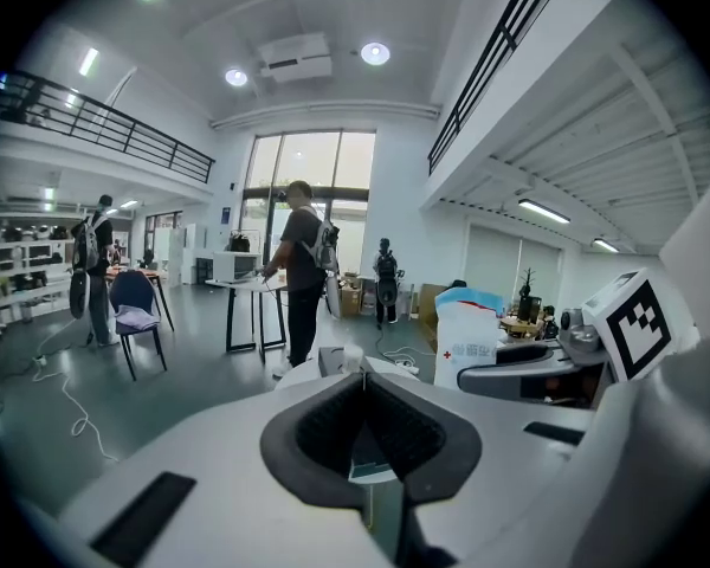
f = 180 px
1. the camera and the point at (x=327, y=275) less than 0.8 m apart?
no
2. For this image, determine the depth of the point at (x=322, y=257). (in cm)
127.8 cm
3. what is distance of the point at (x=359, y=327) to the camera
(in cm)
287.7 cm
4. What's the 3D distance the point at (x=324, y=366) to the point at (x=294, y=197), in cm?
133.3 cm
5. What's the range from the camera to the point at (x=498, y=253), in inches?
150.2 in
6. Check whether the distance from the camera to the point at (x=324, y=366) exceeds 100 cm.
no
